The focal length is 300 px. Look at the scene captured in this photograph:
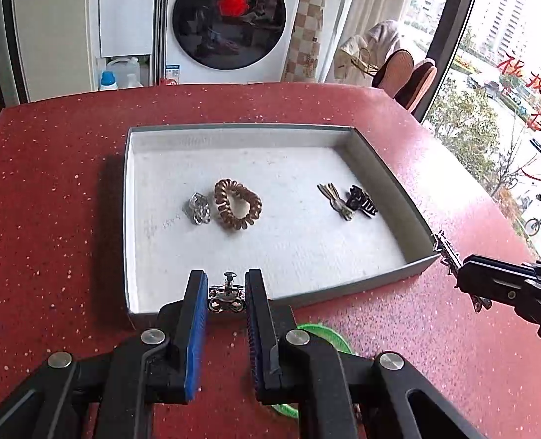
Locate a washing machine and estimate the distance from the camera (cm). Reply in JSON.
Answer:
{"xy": [228, 12], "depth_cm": 103.5}

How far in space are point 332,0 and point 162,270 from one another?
5.243 feet

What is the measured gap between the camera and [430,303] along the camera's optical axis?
0.275 meters

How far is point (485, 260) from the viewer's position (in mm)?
162

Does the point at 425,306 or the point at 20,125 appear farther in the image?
the point at 20,125

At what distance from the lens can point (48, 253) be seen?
0.697 ft

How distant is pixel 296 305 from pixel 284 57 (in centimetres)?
137.1

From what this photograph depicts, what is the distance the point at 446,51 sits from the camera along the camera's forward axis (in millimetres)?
976

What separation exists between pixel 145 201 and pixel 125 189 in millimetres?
38

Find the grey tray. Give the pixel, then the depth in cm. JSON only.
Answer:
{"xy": [371, 169], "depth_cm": 36.7}

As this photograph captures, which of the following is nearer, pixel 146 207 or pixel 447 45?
pixel 146 207

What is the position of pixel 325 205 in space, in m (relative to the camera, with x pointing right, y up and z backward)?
(0.060, 0.015, -0.323)

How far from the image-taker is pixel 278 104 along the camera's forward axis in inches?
18.06

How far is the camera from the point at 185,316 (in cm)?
8.7

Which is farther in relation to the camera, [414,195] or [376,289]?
[414,195]

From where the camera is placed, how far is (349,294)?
0.862 ft

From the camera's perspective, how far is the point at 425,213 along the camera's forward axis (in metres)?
0.367

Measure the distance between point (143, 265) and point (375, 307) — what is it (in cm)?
20.6

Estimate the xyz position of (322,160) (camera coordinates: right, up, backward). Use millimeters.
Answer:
(68, 74, -379)

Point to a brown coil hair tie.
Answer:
(237, 205)
